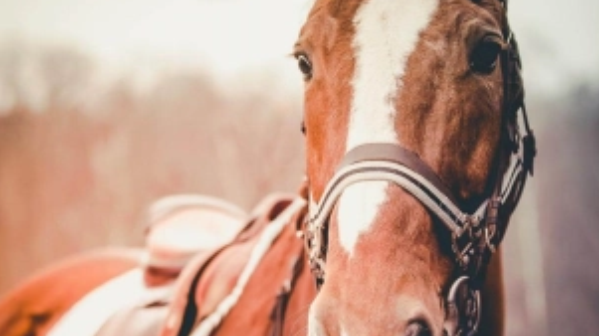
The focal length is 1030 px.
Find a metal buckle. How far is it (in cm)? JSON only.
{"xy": [462, 311], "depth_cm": 106.3}
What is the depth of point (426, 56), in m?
1.029
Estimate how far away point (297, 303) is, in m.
1.308
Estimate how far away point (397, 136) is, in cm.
101.3
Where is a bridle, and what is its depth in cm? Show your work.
Pixel: (440, 197)
Endpoints: (317, 285), (520, 58)
Apparent size = √((520 - 317)² + (285 - 58)²) = 305 px
Physical size ≈ 31.5 cm
Depth = focal length · physical size / apparent size = 1030 · 31.5 / 305 = 106.4 cm
